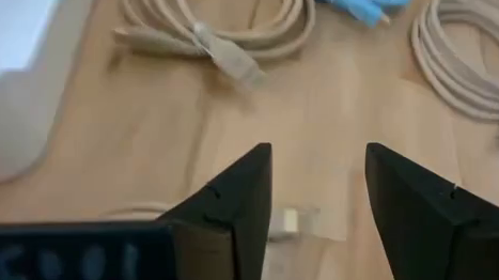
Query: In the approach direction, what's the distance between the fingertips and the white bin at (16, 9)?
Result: It's 15.0 cm.
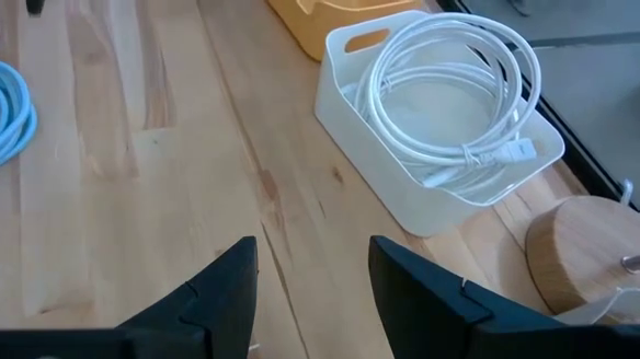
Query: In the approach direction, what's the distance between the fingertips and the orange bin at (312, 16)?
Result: It's 30.2 cm.
